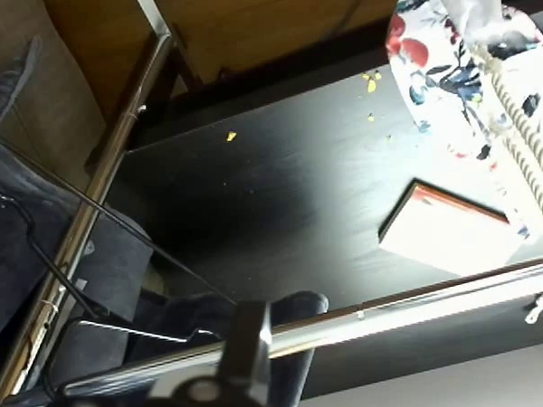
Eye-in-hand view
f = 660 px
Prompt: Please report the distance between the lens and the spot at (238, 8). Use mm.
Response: 1201 mm

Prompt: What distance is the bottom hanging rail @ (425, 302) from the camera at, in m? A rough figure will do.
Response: 0.43 m

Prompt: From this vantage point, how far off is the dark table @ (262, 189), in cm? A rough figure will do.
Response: 91 cm

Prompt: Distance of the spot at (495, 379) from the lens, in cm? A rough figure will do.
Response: 131 cm

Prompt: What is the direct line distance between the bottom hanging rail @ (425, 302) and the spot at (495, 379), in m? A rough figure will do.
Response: 0.99 m

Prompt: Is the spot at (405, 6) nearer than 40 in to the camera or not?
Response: yes

